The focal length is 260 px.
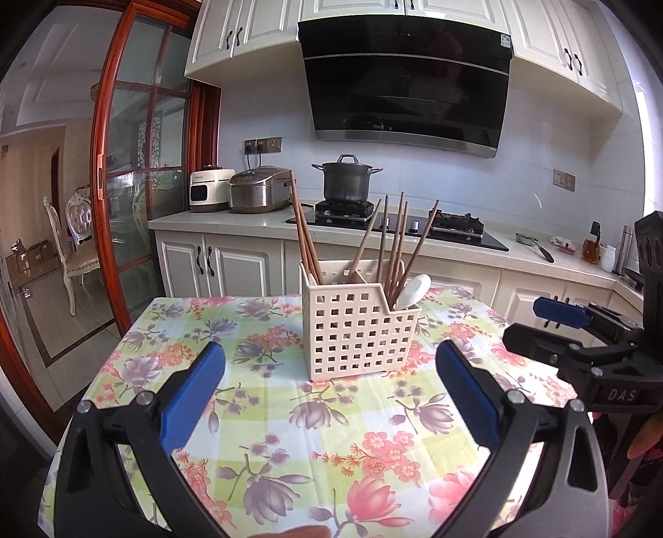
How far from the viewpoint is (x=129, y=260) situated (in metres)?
1.095

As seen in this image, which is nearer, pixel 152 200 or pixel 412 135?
pixel 412 135

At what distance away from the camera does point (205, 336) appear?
1.330ft

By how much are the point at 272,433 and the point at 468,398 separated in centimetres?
24.5

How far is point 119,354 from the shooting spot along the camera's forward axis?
0.314 meters

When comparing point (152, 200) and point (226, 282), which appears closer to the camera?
point (226, 282)

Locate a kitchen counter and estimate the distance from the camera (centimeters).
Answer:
(224, 219), 98.5 centimeters

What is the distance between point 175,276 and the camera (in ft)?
3.662

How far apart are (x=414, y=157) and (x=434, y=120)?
0.244 metres

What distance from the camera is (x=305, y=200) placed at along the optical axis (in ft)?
4.500

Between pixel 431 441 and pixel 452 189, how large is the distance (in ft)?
4.024

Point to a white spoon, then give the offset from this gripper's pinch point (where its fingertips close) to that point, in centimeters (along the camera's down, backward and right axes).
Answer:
(414,290), offset (-1.1, -20.1, 11.4)

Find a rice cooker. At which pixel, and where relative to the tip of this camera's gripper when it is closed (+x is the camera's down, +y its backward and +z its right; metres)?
[259,190], offset (-0.401, -0.943, -0.316)

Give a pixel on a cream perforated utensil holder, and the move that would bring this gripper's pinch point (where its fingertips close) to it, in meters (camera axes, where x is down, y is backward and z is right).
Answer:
(356, 331), offset (0.038, -0.178, 0.033)

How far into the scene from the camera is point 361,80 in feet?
2.902

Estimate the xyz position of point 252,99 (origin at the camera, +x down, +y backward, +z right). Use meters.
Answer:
(-1.074, -1.261, -0.477)

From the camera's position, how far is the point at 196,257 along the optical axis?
102.7 cm

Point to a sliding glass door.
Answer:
[137,186]

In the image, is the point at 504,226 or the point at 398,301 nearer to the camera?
the point at 398,301

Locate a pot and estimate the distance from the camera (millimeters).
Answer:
[347, 178], 948 millimeters

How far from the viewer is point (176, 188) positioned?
136.7cm

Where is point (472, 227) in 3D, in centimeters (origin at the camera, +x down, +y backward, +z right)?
(-17.5, -86.8, 54.9)

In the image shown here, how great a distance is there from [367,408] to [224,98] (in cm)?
183.4
